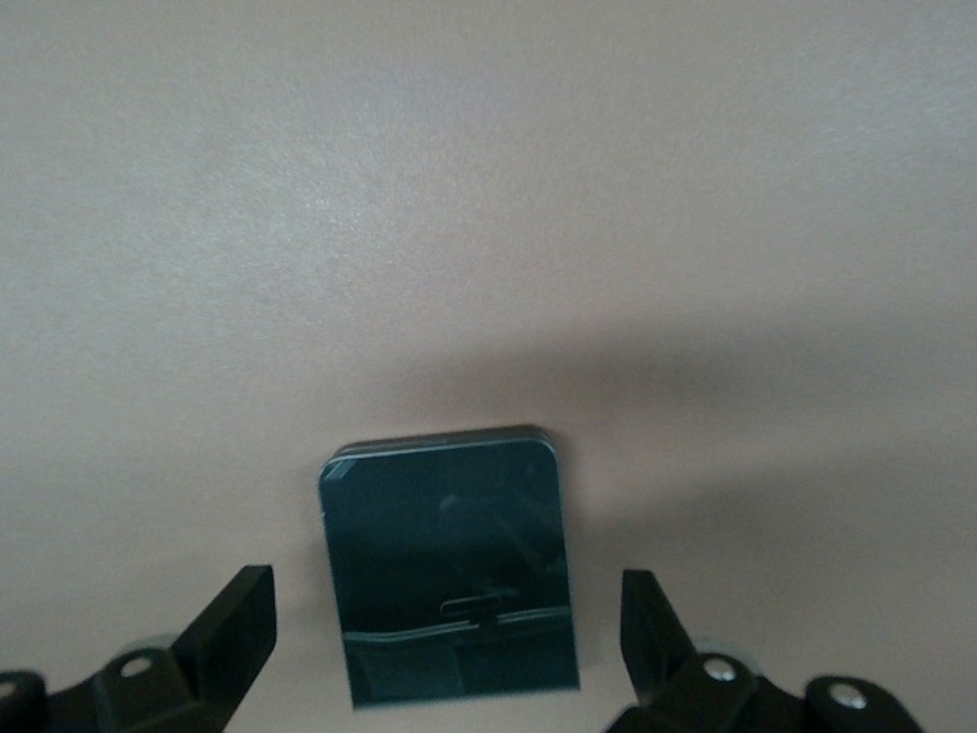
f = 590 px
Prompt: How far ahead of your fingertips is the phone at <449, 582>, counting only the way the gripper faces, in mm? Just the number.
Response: 13

